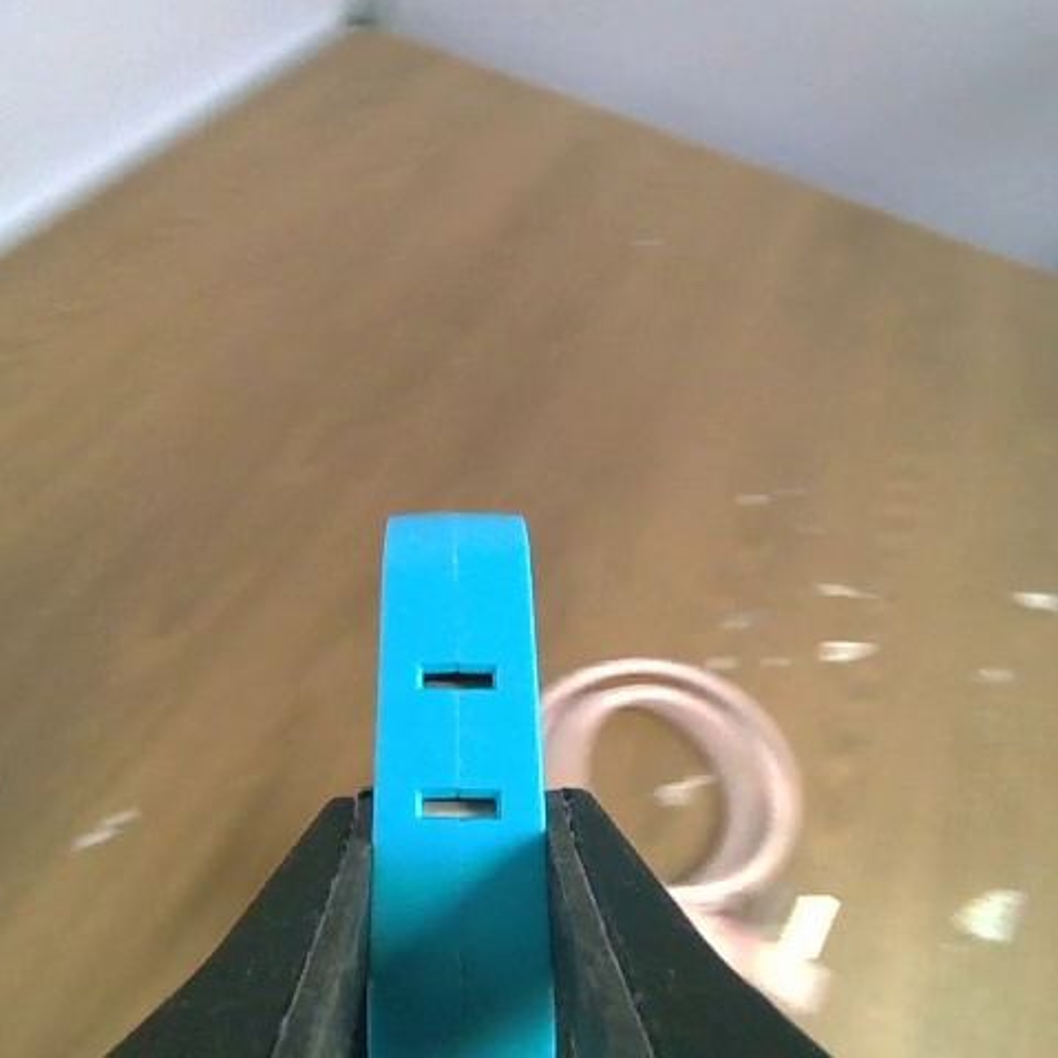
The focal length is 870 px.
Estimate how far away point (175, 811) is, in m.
0.311
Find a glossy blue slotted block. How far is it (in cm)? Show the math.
Position in the image: (462, 946)
Edges: (374, 786), (542, 786)
Size in pixels = 542 - 374 = 168 px
Actual size ≈ 1.6 cm
Depth = focal length * actual size / size in pixels = 870 * 1.6 / 168 = 8.3 cm
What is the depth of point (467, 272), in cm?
53.2
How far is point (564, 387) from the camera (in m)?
0.479
